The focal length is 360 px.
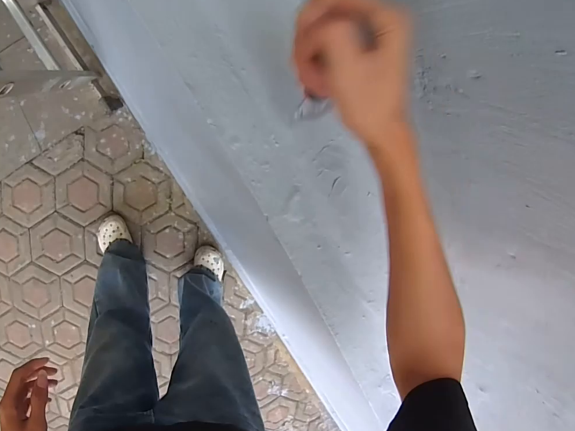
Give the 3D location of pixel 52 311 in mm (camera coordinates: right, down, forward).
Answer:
(-827, 330, 1032)

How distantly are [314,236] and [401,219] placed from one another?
0.189m

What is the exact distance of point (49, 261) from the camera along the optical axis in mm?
1006

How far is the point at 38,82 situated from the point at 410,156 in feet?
2.557

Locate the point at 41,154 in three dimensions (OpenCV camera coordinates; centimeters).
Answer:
(-77.3, -21.8, 93.3)

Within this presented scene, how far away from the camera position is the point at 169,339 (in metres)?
1.236

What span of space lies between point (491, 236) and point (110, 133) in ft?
3.537

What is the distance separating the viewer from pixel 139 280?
36.71 inches

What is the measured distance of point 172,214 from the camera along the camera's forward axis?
1.163 m

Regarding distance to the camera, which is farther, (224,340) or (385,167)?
(224,340)

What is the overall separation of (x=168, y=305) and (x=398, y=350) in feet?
3.495

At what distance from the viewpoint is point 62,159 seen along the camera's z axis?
0.972 metres

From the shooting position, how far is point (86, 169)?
1022 millimetres

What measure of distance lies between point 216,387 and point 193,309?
35.7 cm

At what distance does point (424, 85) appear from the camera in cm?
28.9

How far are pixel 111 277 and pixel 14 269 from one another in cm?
42.0

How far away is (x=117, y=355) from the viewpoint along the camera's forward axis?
0.597m

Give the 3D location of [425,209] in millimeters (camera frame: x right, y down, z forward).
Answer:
(108, -6, 263)

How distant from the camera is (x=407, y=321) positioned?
0.940 feet
